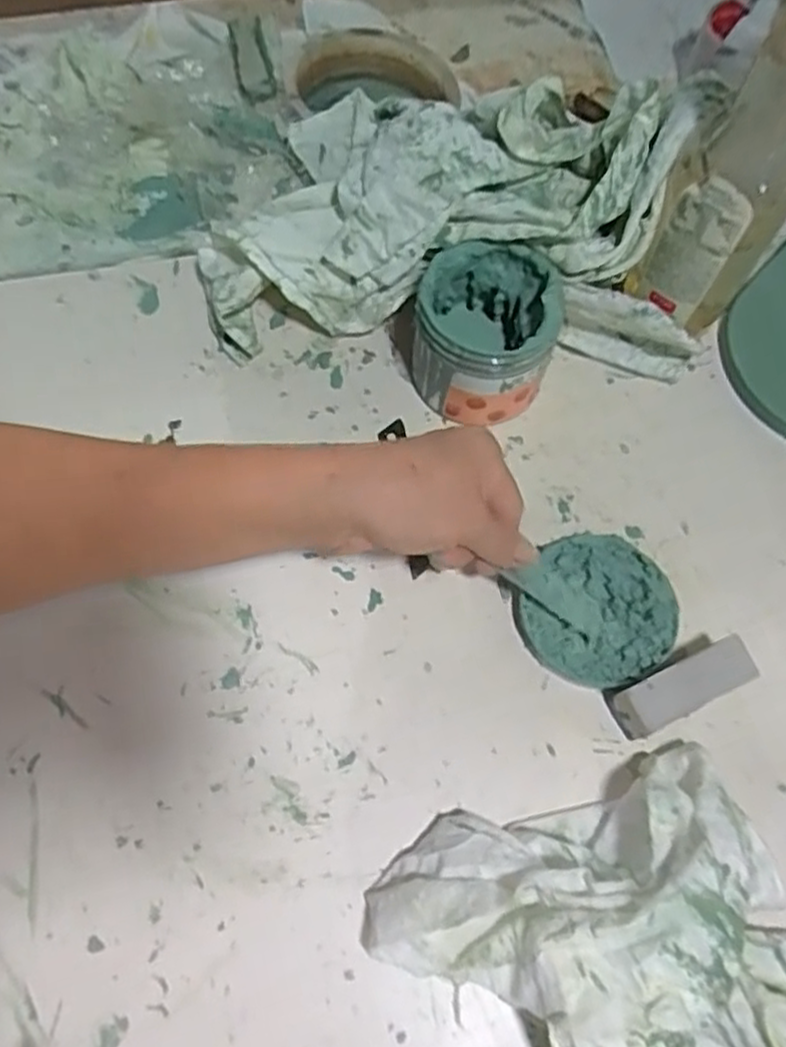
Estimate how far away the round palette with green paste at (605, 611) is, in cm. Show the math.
Edges: (512, 611), (678, 611)
True span ≈ 9.0 cm
Apparent span = 678 - 512 = 166 px
Focal length ≈ 750 px
Depth = focal length * true span / apparent span = 750 * 9.0 / 166 = 40.7 cm
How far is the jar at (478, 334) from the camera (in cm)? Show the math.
Edges: (486, 241), (486, 426)
True span ≈ 10.9 cm
Apparent span = 426 - 241 = 185 px
Depth = focal length * true span / apparent span = 750 * 10.9 / 185 = 44.2 cm
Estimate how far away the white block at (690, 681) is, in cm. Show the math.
Edges: (614, 721), (749, 653)
True span ≈ 7.7 cm
Apparent span = sqrt((749 - 614)^2 + (721 - 653)^2) = 151 px
Depth = focal length * true span / apparent span = 750 * 7.7 / 151 = 38.2 cm
